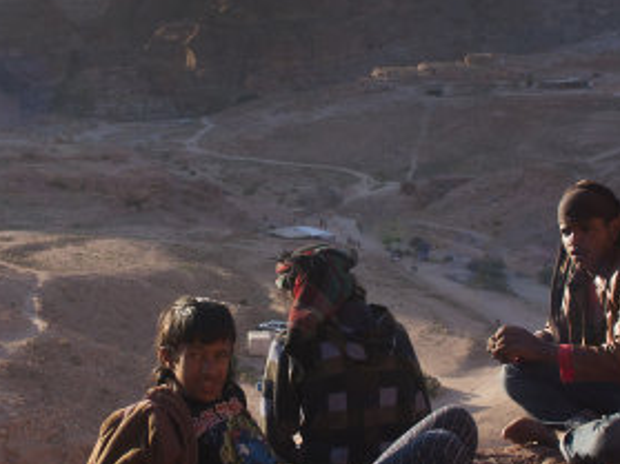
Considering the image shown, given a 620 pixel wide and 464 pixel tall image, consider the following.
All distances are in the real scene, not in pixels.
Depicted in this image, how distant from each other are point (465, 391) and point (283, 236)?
1123cm

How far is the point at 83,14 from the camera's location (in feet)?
219

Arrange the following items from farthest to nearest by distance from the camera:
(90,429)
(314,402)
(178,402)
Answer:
(90,429) → (314,402) → (178,402)

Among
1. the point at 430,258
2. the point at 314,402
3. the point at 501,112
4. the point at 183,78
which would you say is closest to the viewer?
the point at 314,402

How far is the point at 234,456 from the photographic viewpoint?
11.1 ft

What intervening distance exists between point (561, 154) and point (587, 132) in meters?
2.01

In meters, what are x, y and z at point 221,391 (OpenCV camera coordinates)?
(-0.30, 0.53, 3.38)

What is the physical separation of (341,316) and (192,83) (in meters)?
49.8

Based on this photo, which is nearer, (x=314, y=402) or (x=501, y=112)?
(x=314, y=402)

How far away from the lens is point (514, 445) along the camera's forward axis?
5.44 meters

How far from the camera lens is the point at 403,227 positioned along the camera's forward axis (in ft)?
83.5

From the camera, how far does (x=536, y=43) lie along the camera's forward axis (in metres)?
57.7

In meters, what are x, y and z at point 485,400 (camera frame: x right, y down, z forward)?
(1.93, 1.87, 11.65)

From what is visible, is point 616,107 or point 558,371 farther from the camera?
point 616,107

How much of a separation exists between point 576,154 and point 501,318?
15.5 metres

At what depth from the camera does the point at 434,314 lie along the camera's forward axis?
663 inches

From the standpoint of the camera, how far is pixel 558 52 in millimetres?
53097

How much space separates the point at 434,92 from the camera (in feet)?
135

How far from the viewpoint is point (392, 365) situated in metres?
4.36

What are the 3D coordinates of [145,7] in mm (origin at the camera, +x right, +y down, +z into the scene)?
(-9959, -13643, 59169)

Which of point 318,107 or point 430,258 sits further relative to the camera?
point 318,107

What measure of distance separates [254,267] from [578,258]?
14465 mm

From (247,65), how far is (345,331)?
50759 millimetres
